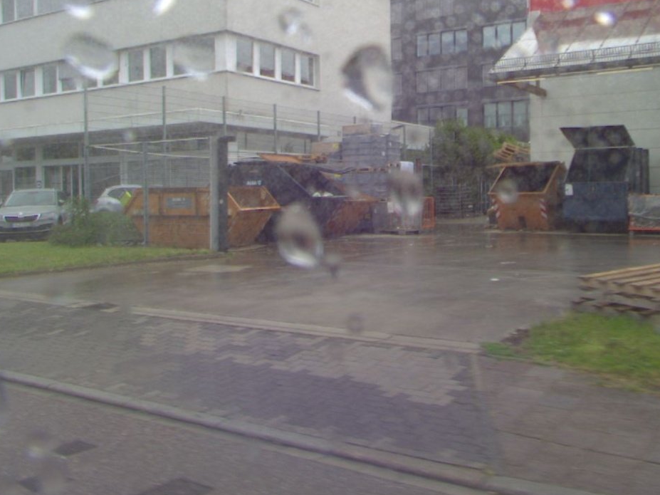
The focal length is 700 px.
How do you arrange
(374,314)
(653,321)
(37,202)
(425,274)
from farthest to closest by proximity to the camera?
(37,202), (425,274), (374,314), (653,321)

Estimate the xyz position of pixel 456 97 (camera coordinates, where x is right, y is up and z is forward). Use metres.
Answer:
(11.79, 13.45, 63.77)

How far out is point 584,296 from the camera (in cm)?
884

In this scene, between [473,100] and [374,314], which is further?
[473,100]

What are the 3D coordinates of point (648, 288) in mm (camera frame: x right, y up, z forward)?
(3272, -399, 7081)

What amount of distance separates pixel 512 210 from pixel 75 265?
1329 cm

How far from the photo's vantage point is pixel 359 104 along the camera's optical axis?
3400 centimetres

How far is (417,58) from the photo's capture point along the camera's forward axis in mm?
65970

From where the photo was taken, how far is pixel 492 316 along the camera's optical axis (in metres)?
7.88

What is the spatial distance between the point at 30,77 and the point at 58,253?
22751 mm

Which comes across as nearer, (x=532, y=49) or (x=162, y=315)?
(x=162, y=315)

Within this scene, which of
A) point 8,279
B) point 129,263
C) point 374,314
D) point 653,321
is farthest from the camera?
point 129,263

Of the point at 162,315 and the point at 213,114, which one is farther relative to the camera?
the point at 213,114

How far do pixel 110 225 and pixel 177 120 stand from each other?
5.92m

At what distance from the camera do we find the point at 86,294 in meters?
10.6

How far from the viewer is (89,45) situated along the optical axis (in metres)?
30.8

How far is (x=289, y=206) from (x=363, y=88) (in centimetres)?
1748

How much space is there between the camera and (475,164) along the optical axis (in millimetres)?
37103

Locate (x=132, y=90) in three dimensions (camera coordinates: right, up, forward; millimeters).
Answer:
(-8293, 6395, 29392)

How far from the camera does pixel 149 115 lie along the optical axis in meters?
26.2

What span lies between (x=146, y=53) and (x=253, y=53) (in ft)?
15.7

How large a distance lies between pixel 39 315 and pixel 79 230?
8826mm

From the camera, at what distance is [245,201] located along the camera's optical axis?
18233mm
